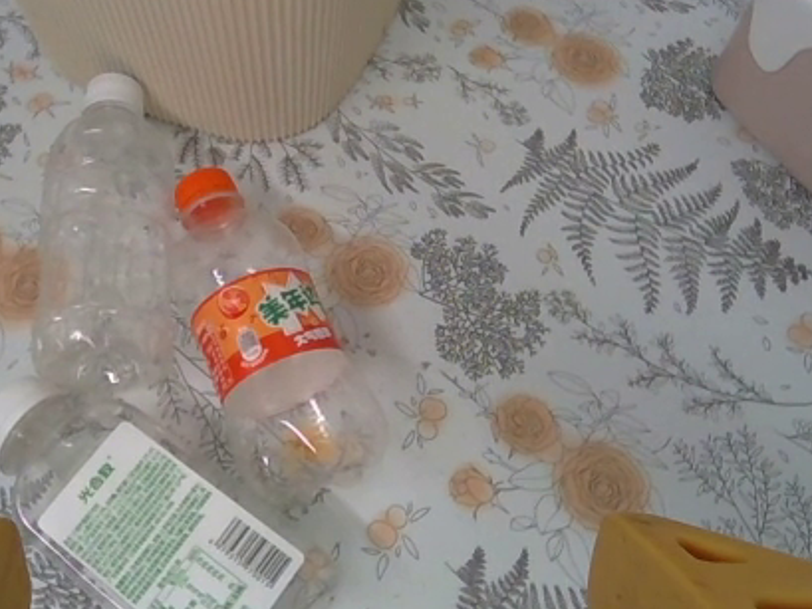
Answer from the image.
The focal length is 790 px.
1. Is the orange-label bottle to the gripper's left or to its right? Answer in a sentence.
Pretty sure it's left.
2. how far ahead of the gripper tips is the orange-label bottle along its axis
Tell me briefly.
About 20.9 cm.
